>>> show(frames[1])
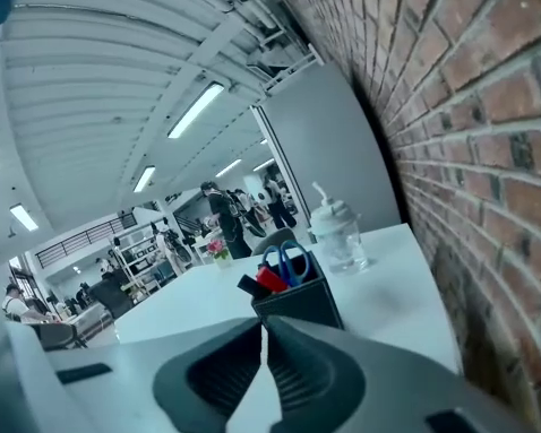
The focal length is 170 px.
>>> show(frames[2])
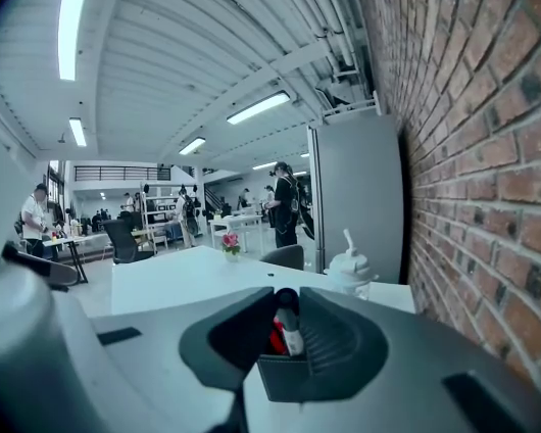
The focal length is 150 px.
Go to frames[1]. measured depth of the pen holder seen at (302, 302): 0.17 m
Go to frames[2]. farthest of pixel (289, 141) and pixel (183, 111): pixel (289, 141)
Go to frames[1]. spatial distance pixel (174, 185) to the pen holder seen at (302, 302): 5.25 m
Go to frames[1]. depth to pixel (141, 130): 2.31 m
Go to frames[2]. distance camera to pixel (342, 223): 0.89 m
